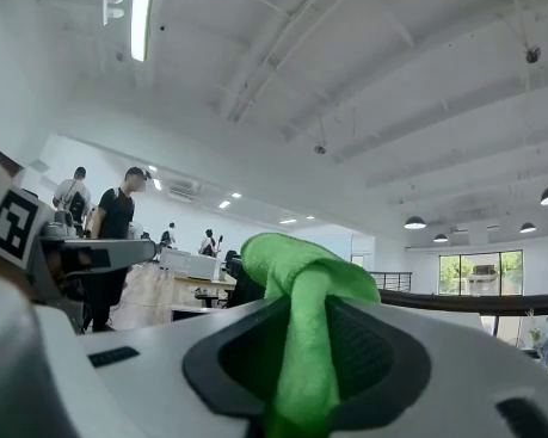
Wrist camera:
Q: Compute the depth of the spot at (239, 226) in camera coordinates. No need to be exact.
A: In camera coordinates, the spot at (239, 226) has a depth of 21 feet.
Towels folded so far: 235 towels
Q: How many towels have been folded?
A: 235 towels
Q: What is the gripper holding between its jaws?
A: A green cloth
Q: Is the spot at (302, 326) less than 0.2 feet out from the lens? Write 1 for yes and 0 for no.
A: 0
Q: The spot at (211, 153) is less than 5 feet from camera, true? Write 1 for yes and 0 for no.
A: 0
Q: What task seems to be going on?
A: Handling or folding fabric
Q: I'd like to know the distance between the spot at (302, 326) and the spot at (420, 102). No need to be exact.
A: The straight-line distance between the spot at (302, 326) and the spot at (420, 102) is 11 feet.
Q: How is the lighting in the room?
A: The room is brightly lit by ceiling lights and daylight from the windows.
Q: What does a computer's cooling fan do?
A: It moves air through the computer to carry heat away from its parts.
